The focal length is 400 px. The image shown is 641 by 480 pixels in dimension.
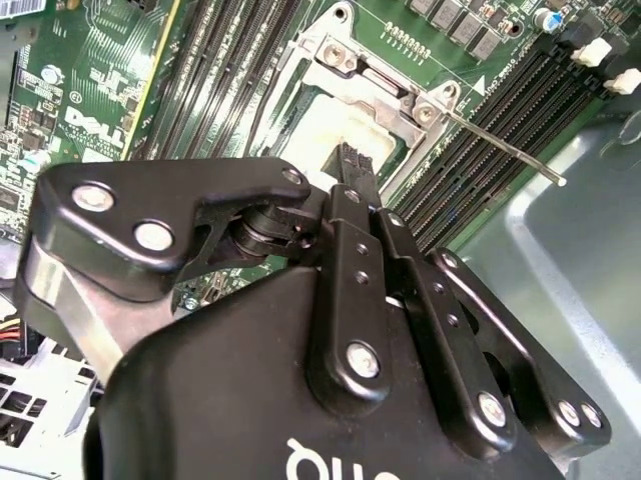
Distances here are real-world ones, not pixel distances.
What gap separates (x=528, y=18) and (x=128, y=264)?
17.2 cm

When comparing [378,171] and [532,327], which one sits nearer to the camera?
[532,327]

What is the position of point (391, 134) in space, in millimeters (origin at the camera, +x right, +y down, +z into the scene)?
(33, -47, 178)

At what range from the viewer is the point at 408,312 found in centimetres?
9.9

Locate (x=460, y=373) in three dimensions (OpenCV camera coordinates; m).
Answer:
(0.027, 0.026, 0.076)

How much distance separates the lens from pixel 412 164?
0.629 ft

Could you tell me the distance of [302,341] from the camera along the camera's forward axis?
75mm

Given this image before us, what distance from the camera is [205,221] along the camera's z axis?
9.4 centimetres

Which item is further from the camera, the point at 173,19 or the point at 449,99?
the point at 449,99

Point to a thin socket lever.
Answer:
(500,144)

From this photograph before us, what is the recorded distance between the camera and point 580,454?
8.9 cm

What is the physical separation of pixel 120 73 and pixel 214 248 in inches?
4.39

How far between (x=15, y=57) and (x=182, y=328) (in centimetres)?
17.1

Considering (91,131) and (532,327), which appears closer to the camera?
(532,327)

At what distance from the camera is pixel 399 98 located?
17.1cm

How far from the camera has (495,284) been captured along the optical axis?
190 mm

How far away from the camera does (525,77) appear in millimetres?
167
